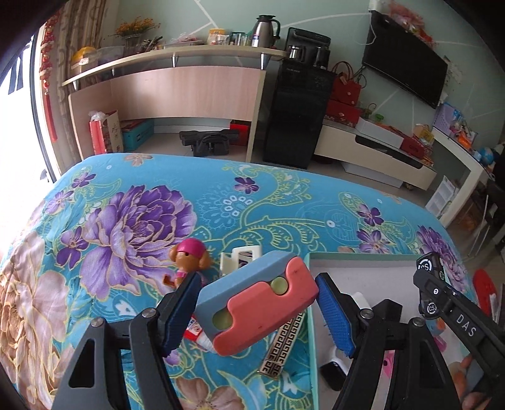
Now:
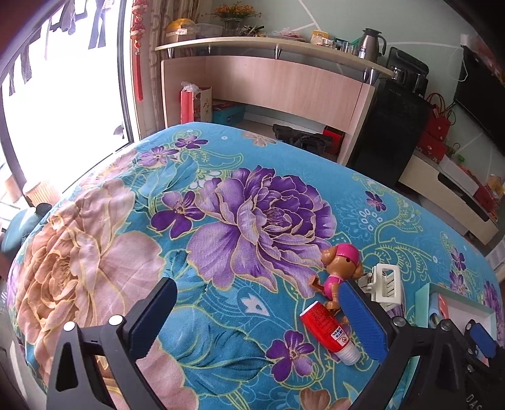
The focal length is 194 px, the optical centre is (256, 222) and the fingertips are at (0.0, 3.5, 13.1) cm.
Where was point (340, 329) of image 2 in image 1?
[192, 319]
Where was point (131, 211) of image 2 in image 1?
[44, 255]
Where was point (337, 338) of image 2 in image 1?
[189, 328]
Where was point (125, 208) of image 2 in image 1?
[40, 254]
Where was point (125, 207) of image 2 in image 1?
[40, 253]
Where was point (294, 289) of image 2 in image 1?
[154, 289]
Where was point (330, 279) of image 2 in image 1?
[176, 274]
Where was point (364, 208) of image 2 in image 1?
[230, 196]
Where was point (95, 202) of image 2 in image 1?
[22, 255]
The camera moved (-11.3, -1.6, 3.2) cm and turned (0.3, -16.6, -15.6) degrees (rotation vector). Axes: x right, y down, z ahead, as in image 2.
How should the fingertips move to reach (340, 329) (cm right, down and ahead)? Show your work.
Same point in image 1: (192, 319)
Lens distortion: too large to triangulate
Depth ≈ 14.3 cm
Right of the camera ≈ 7.6 cm
Down from the camera ≈ 9.6 cm
From the fingertips = (right, down, depth) - fingertips = (7.6, 9.6, 14.3) - (0.0, 3.5, 13.1) = (7.6, 6.1, 1.2) cm
Would closing now pinch that exact spot? no
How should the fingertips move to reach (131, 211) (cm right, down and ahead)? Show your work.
Same point in image 1: (44, 255)
Lens distortion: too large to triangulate
Depth ≈ 21.3 cm
Right of the camera ≈ -16.1 cm
Down from the camera ≈ -1.5 cm
From the fingertips = (right, down, depth) - fingertips = (-16.1, -1.5, 21.3) - (0.0, 3.5, 13.1) = (-16.1, -5.0, 8.2) cm
Would closing now pinch that exact spot? no
